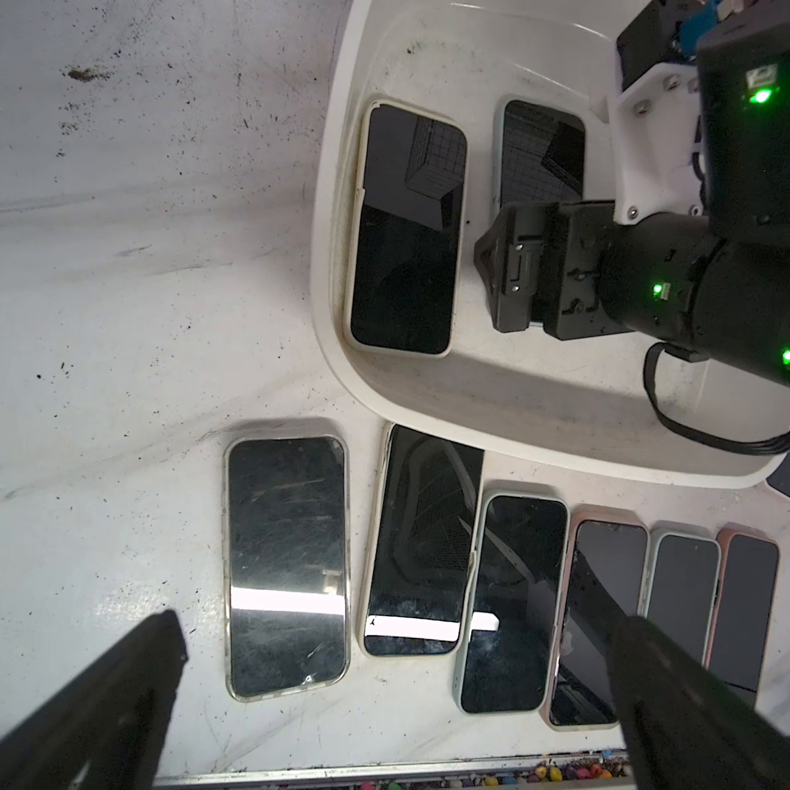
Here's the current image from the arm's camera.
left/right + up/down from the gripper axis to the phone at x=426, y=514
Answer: right: 1.7 cm; down: 12.0 cm
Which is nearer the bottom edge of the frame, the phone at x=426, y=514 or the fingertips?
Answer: the fingertips
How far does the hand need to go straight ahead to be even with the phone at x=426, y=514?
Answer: 17.2 cm
